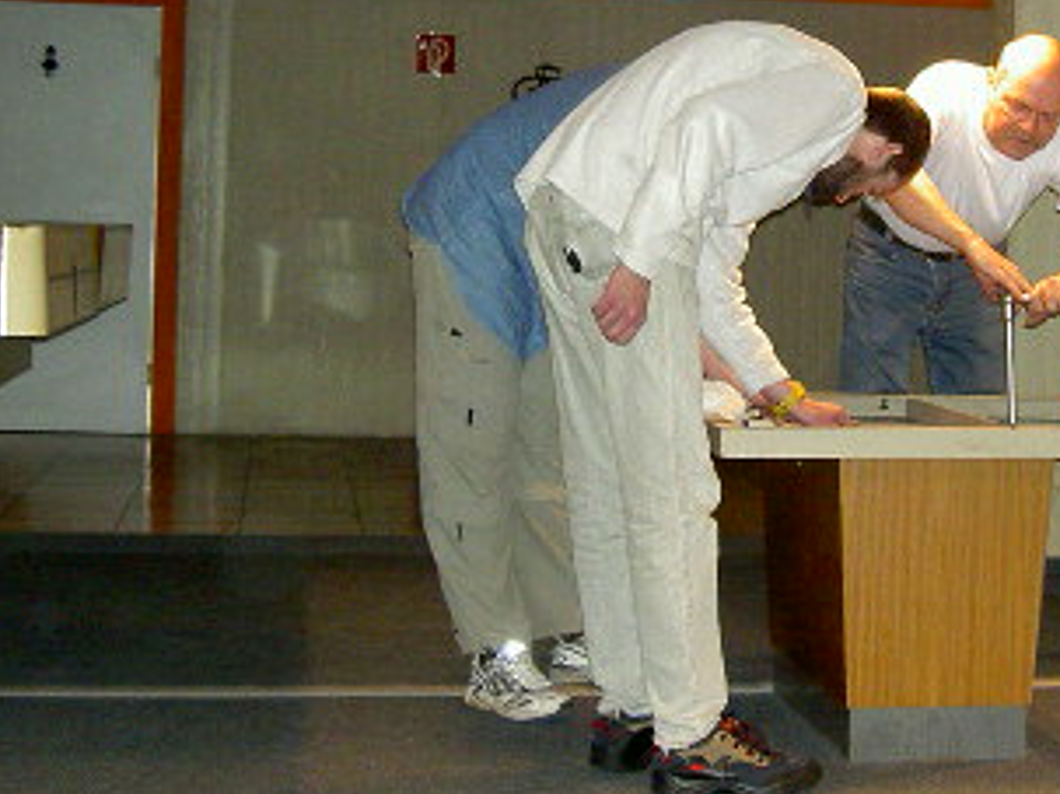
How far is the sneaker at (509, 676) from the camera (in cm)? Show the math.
Opposite edges: (462, 700), (568, 700)
Real size across the line of sight ≈ 22.3 cm
Apparent size = 568 − 462 = 106 px
Focal length ≈ 2520 px
Distance from the camera = focal length × real size / apparent size = 2520 × 22.3 / 106 = 530.2 cm
